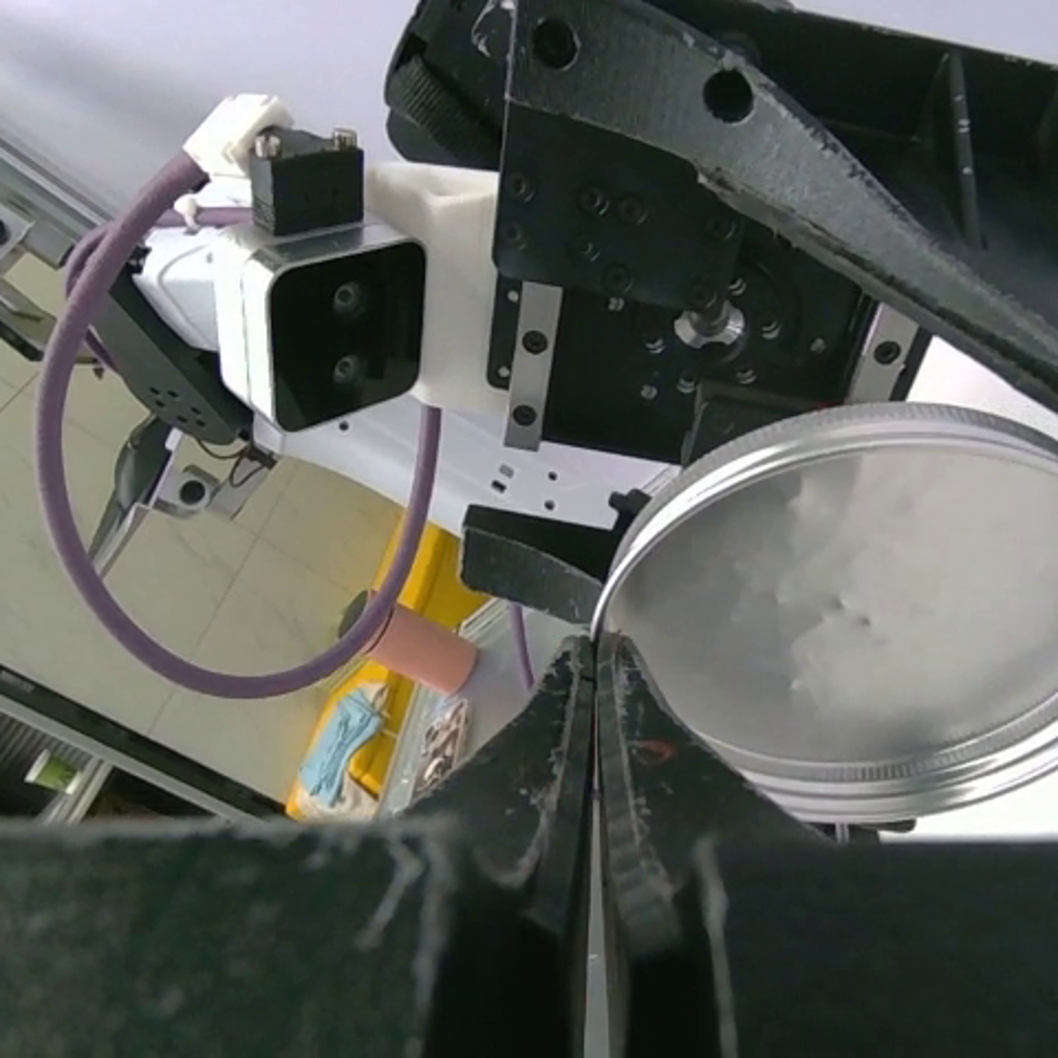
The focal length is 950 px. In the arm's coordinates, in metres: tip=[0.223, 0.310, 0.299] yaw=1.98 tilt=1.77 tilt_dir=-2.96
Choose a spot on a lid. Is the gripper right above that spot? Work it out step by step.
Lid: pixel (889, 594)
Spot straight below the gripper: right of the image
Gap right in the image ≈ 0.037 m (as if seen from straight overhead; perspective puts the point's pixel left of the landing spot)
Gap up in the image ≈ 0.002 m
Image right, in the arm's axes = (cos(yaw), sin(yaw)) = (cos(1.98), sin(1.98)) = (-0.398, 0.917)
Image up, in the arm's axes = (-sin(yaw), cos(yaw)) = (-0.917, -0.398)
Move = gap right × image right + gap up × image up = 0.037 × (-0.398, 0.917) + 0.002 × (-0.917, -0.398) = (-0.017, 0.033) m
New position = tip + move = (0.223, 0.310) + (-0.017, 0.033) = (0.206, 0.343) m
Distance to move = √((-0.017)² + 0.033²) = 0.037 m
Lined up (within 0.02 m)? 0.037 ≥ 0.02, so no
